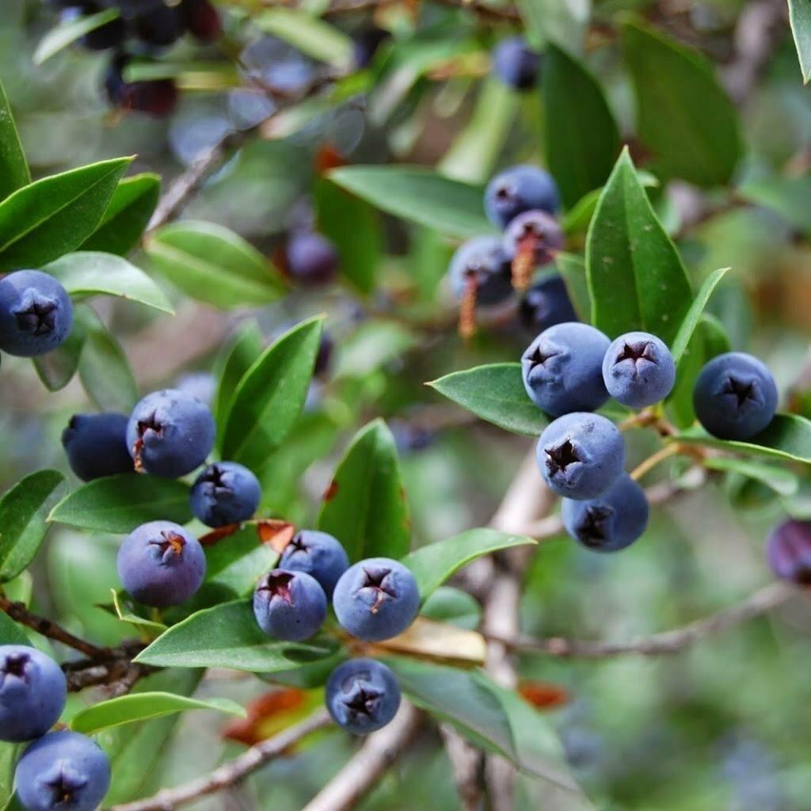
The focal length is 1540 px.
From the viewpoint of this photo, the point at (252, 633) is one hundred fifty-eight millimetres away.
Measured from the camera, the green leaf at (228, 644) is one hundred fifty-four millimetres away.
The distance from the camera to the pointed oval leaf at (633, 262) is one hundred sixty-five millimetres.
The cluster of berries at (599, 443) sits one hundred forty-eight millimetres from the camera.
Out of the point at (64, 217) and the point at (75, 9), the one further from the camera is the point at (75, 9).
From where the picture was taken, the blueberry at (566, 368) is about one hundred fifty-two millimetres away.
